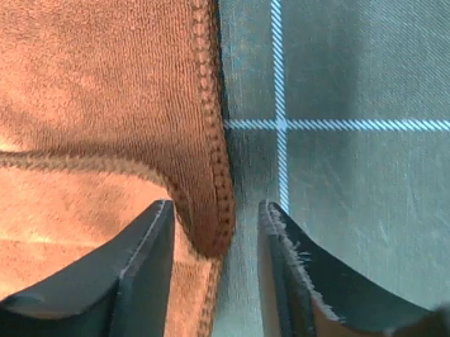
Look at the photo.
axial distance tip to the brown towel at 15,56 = 7 cm
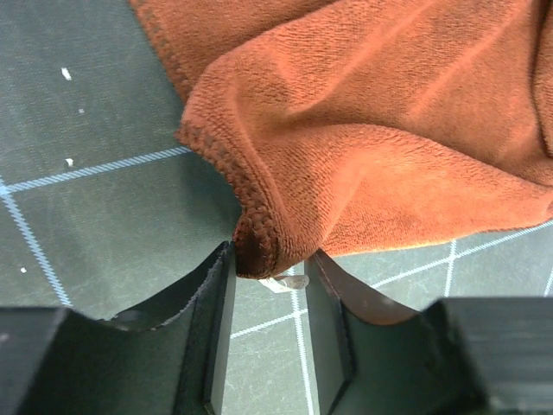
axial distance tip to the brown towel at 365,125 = 4 cm
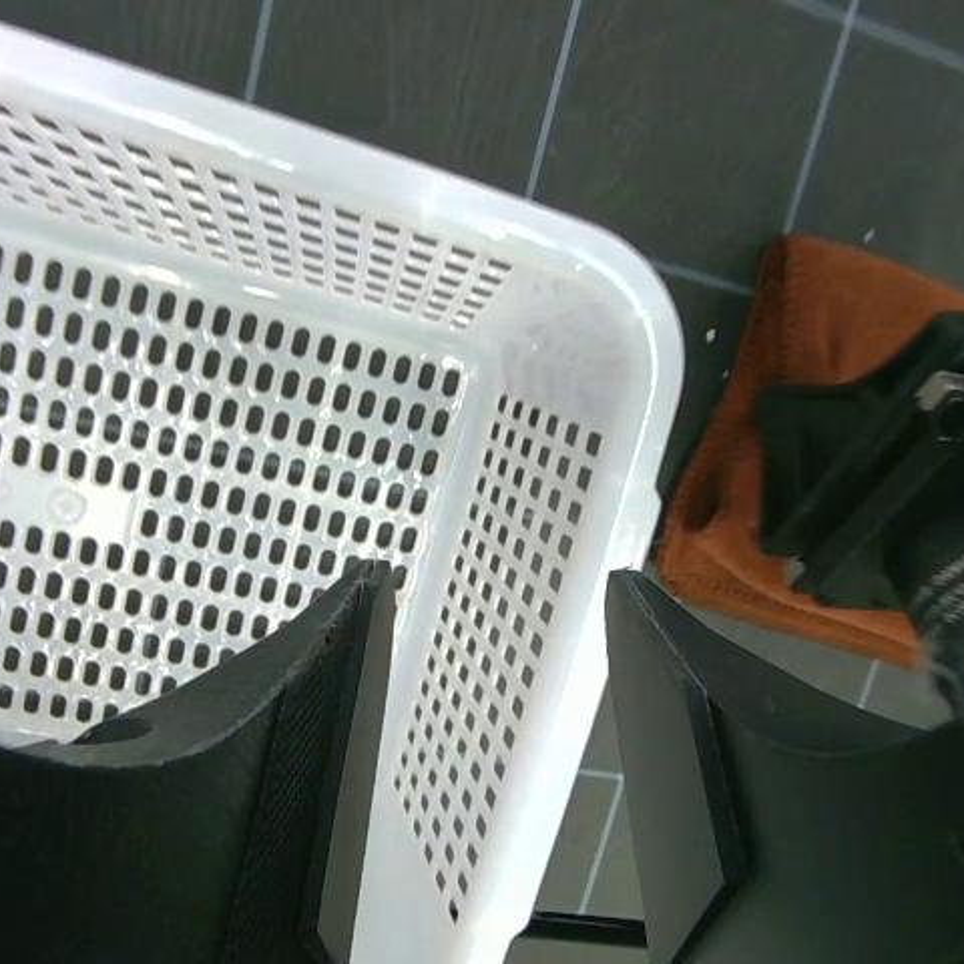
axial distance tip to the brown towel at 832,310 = 16 cm
